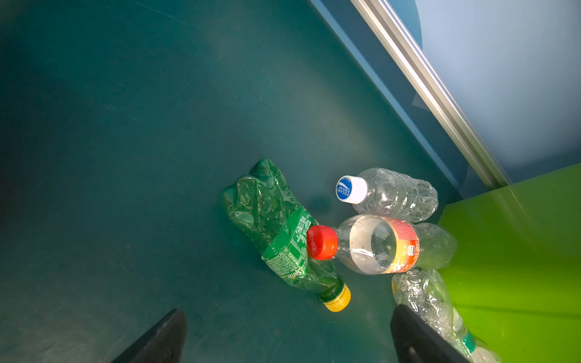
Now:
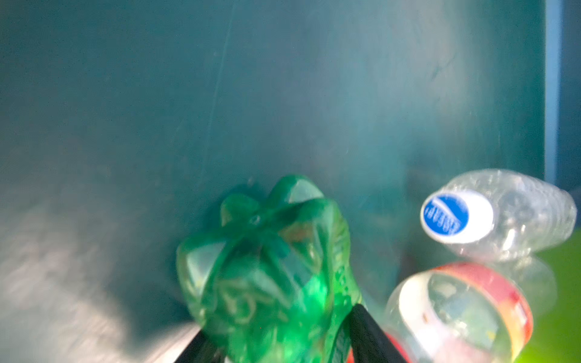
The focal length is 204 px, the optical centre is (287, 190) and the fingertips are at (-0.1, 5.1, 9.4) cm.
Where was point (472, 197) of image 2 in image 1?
[355, 178]
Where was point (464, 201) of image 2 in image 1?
[348, 179]
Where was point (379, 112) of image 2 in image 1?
[299, 154]
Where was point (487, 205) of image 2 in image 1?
[363, 181]
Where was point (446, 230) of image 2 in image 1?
[346, 195]
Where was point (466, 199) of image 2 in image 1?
[351, 178]
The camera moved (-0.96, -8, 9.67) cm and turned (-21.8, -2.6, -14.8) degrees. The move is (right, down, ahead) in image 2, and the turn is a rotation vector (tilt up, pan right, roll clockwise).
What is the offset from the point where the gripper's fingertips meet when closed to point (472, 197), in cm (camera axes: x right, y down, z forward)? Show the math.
Same point in image 1: (355, 178)
Lens distortion: small
Without the rotation = (355, 178) rotated by (21.8, 2.6, 14.8) degrees = (383, 116)
Shift in x = 383 - 472 = -89 px
Pixels from centre = 383 - 287 = 96 px
Depth = (focal length × move right - pixels from centre × move ahead) / shift = (204 × (-0.96) - 96 × 9.67) / (-89) = (-195.84 - 928.32) / (-89) = -1124.16 / (-89) = 12.6 cm
Right of the camera = (x - centre x) × depth / focal length = (472 - 287) × 12.6 / 204 = 11.4 cm
Down from the camera = (y - centre y) × depth / focal length = (197 - 190) × 12.6 / 204 = 0.4 cm
Offset = (right, down, depth) - fingertips = (11.4, 0.4, 12.6) - (-0.1, 5.1, 9.4) = (11.5, -4.7, 3.2) cm
Between the fingers? no
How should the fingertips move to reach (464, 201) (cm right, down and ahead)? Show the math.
Same point in image 1: (348, 179)
Lens distortion: small
Without the rotation = (348, 179) rotated by (21.8, 2.6, 14.8) degrees = (375, 115)
Shift in x = 375 - 464 = -89 px
Pixels from centre = 375 - 287 = 88 px
Depth = (focal length × move right - pixels from centre × move ahead) / shift = (204 × (-0.96) - 88 × 9.67) / (-89) = (-195.84 - 850.96) / (-89) = -1046.8 / (-89) = 11.8 cm
Right of the camera = (x - centre x) × depth / focal length = (464 - 287) × 11.8 / 204 = 10.2 cm
Down from the camera = (y - centre y) × depth / focal length = (201 - 190) × 11.8 / 204 = 0.6 cm
Offset = (right, down, depth) - fingertips = (10.2, 0.6, 11.8) - (-0.1, 5.1, 9.4) = (10.3, -4.5, 2.4) cm
Between the fingers? no
